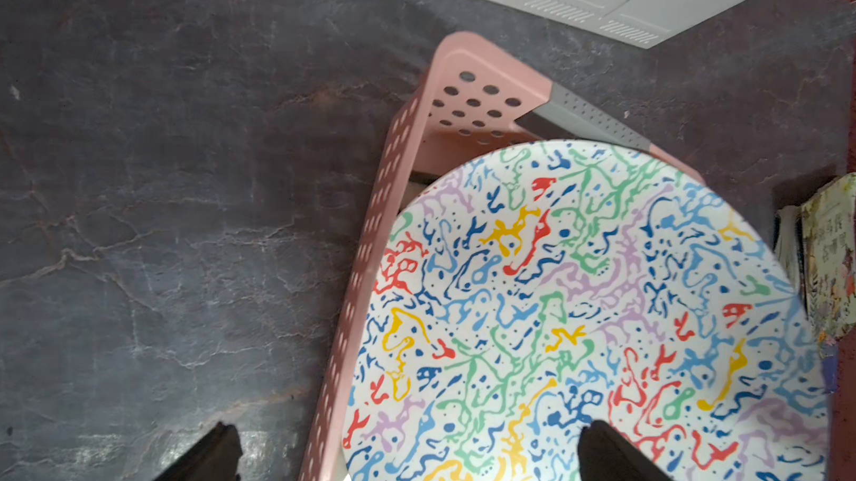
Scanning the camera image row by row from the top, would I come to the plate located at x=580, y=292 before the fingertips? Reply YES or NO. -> YES.
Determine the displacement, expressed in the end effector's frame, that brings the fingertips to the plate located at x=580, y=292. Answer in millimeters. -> It's 97 mm to the right, 29 mm down and 105 mm forward in the gripper's frame.
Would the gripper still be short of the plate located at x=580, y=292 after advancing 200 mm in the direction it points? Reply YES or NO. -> NO
